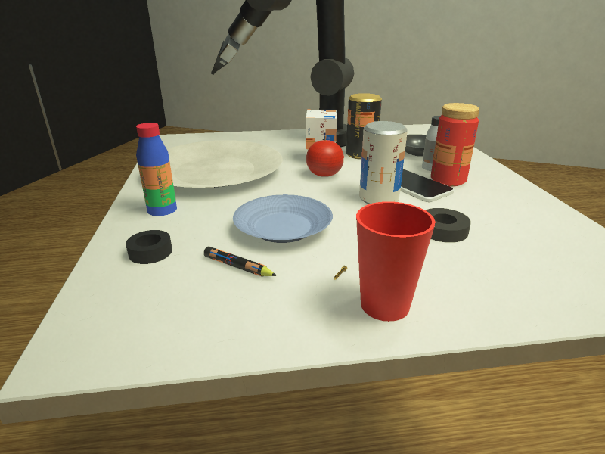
Q: Does the cup at x=391, y=256 or the plate at x=282, y=217 sit farther from the camera?
A: The plate
Q: How far back from the lens is point x=477, y=421 in centimetres?
A: 118.1 cm
Q: Distance from camera to point x=299, y=208 minus distance to point x=398, y=272: what is it in centimetres?
A: 25.0 cm
Q: Tell me: the jar at x=454, y=144 or point x=456, y=240, which is nearer the camera?
A: Point x=456, y=240
Q: Estimate the distance between the camera and the can at x=382, y=161. Measure in centimetres.
A: 63.6 cm
Q: how far between point x=398, y=272 and the can at x=382, y=161
Measure in centimetres.
A: 28.0 cm
Q: Work out whether point x=552, y=313 or point x=383, y=155 is the more distant one.
A: Point x=383, y=155
